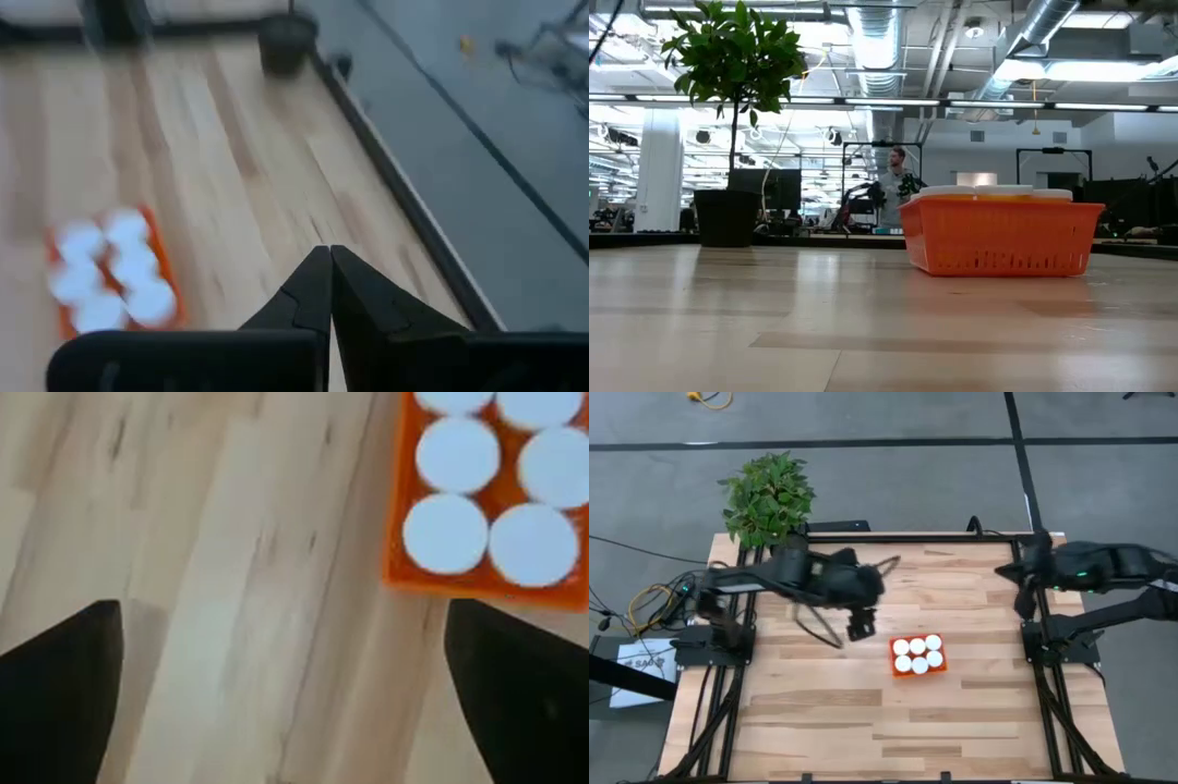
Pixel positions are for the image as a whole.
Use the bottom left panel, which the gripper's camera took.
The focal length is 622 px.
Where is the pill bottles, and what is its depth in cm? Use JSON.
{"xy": [494, 467], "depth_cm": 34.2}
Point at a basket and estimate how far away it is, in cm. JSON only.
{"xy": [398, 562], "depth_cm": 35.9}
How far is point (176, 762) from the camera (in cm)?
41.5
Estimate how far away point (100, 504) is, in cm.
46.3
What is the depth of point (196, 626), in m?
0.430
